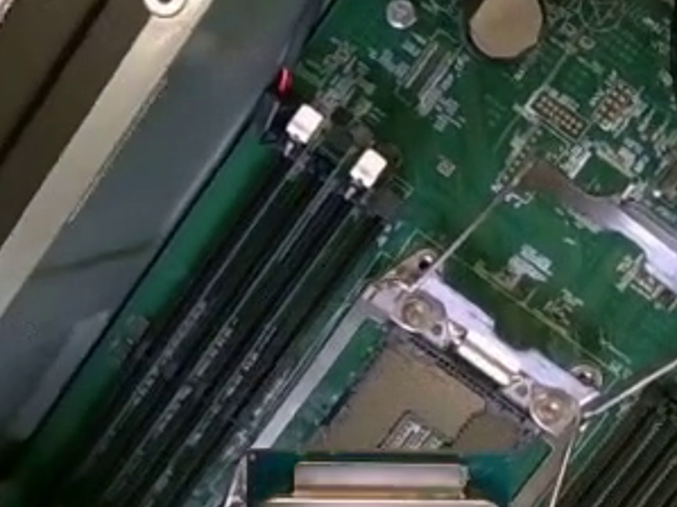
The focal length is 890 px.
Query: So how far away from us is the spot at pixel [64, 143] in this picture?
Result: approximately 10.2 cm
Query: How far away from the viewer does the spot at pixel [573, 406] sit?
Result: approximately 24.6 cm
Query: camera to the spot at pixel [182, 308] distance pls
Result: approximately 25.1 cm
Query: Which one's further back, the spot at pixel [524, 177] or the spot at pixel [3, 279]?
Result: the spot at pixel [524, 177]
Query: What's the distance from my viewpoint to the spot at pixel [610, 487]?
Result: approximately 25.5 cm
